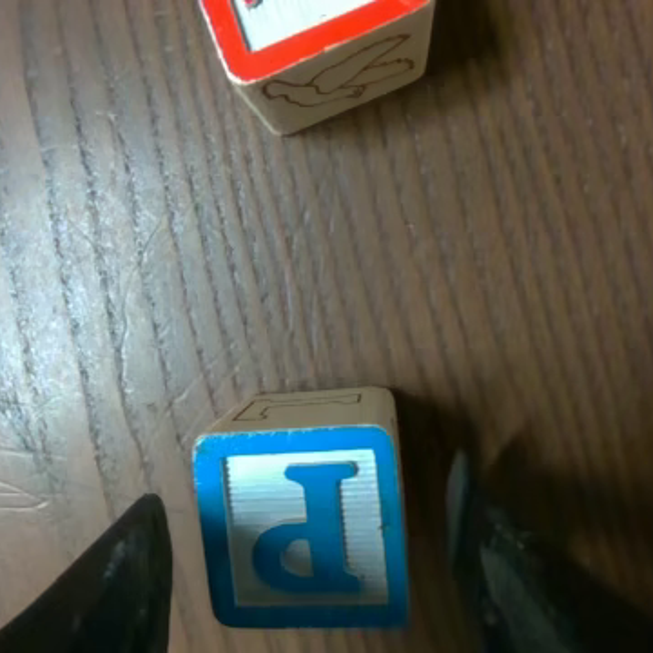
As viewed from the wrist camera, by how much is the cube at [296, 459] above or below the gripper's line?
1.9 centimetres up
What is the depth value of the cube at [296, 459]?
~8.4 centimetres
